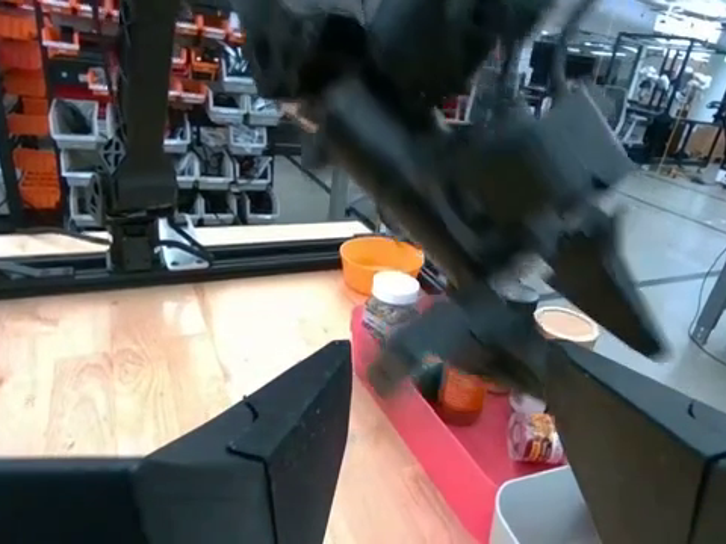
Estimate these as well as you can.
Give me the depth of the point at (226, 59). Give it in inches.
81.5in.
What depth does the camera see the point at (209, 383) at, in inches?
18.9in.
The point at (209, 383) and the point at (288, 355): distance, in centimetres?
8.7cm.
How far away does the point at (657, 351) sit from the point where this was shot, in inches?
9.3in.
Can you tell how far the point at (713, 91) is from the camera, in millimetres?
4873mm.
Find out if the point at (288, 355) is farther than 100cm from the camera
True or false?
False.
